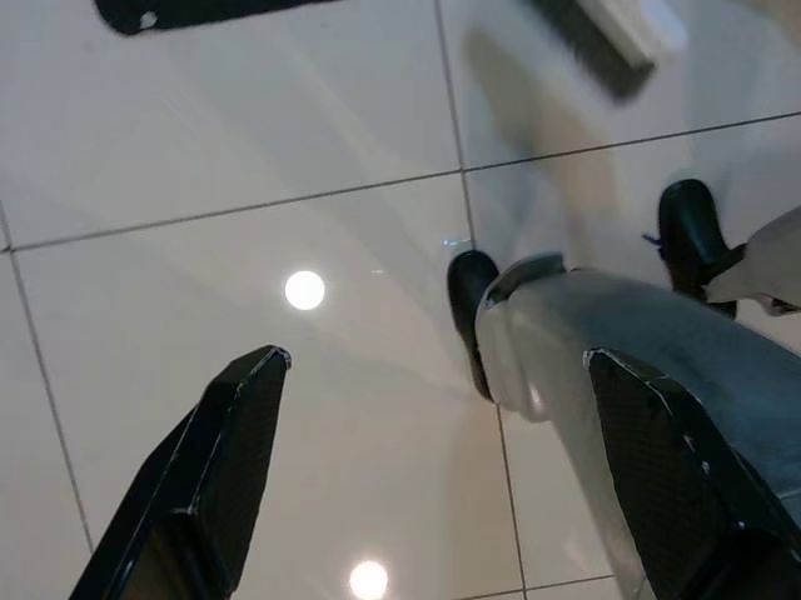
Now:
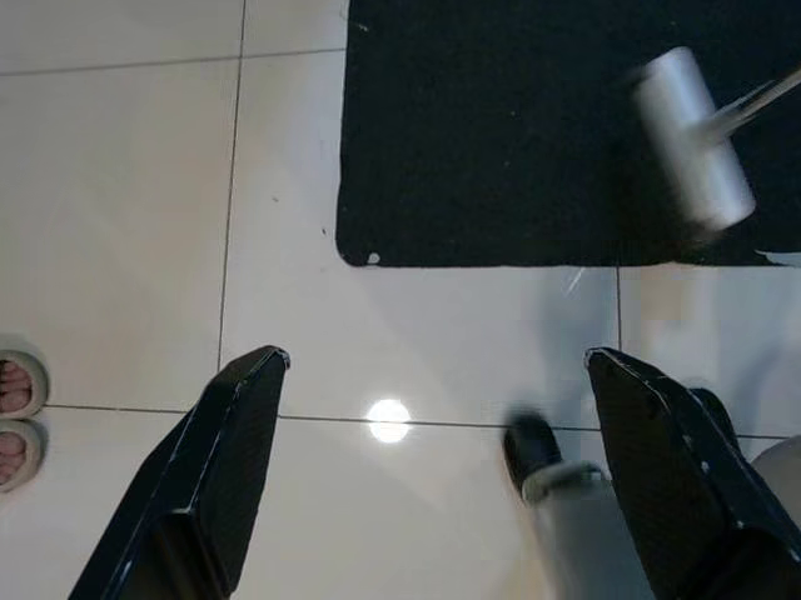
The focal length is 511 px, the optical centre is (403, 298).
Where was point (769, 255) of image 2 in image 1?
out of view
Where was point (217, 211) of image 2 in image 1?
out of view
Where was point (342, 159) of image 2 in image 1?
out of view
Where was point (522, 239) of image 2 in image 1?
out of view
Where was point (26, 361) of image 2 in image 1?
out of view
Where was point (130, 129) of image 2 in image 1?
out of view
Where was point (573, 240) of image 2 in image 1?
out of view
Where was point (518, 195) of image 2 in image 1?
out of view
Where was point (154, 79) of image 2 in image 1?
out of view
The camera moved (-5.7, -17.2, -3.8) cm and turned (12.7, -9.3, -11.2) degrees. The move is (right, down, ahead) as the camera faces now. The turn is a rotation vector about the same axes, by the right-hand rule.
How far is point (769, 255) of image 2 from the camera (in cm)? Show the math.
Same point in image 1: out of view, so can't triangulate
Depth ≈ 63.3 cm
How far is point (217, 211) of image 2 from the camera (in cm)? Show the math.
Same point in image 1: out of view, so can't triangulate
Depth ≈ 78.3 cm
